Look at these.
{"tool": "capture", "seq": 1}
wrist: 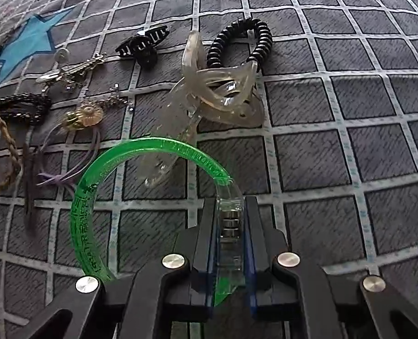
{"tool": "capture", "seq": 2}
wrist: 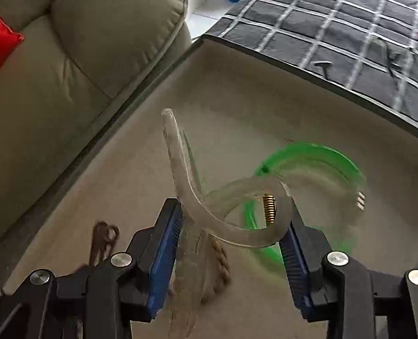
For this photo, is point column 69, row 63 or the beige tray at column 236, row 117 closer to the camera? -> The beige tray at column 236, row 117 sits closer.
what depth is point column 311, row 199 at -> Estimated at 6.7 inches.
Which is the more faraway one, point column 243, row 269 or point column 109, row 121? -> The farther one is point column 109, row 121.
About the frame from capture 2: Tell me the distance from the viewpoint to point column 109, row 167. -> Approximately 8.1 inches.
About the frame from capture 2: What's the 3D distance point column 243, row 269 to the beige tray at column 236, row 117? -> approx 4.3 inches
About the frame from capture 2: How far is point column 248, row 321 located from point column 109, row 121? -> The distance is about 17.1 inches.
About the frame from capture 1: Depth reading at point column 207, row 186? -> About 5.8 inches.
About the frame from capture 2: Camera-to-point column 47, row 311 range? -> Approximately 2.3 inches.
